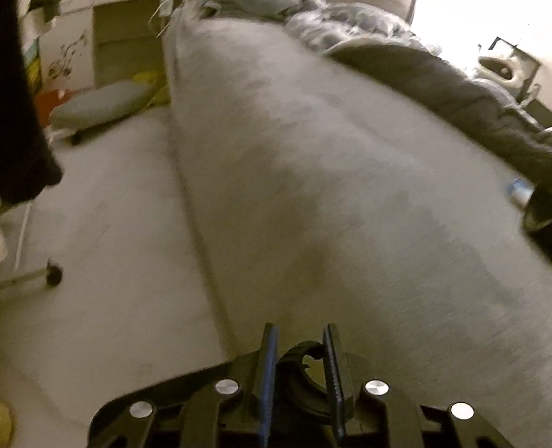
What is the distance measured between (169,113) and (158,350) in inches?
38.46

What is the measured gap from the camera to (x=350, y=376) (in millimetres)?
79

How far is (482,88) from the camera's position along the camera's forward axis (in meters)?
0.36

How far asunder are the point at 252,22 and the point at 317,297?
92.3 cm

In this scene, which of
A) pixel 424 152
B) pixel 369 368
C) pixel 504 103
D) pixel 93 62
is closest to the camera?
pixel 369 368

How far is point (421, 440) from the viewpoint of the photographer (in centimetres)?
4.6

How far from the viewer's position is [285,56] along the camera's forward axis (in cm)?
45.4

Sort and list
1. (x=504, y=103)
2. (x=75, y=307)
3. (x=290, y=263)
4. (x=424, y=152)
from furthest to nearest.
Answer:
(x=75, y=307) > (x=504, y=103) > (x=424, y=152) > (x=290, y=263)

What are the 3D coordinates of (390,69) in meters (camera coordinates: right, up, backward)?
(0.199, 0.289, -0.437)

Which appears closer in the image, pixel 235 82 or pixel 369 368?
pixel 369 368

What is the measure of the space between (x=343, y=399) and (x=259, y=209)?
238 millimetres

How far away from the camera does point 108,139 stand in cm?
93.0

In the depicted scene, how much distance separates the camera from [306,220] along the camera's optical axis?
230 mm

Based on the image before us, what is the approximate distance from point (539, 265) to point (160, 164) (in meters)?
0.95

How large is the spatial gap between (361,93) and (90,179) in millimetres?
817

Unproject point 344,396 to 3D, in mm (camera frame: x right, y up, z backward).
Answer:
(19, -48, -67)

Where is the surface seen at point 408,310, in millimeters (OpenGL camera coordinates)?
(81, -52, -157)

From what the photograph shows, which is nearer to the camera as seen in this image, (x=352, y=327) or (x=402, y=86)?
(x=352, y=327)

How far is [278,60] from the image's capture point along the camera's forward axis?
0.43 m

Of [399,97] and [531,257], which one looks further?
[399,97]

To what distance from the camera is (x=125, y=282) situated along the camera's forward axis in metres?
0.57

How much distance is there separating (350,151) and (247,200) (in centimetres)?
12.6

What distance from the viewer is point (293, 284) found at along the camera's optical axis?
23.6cm
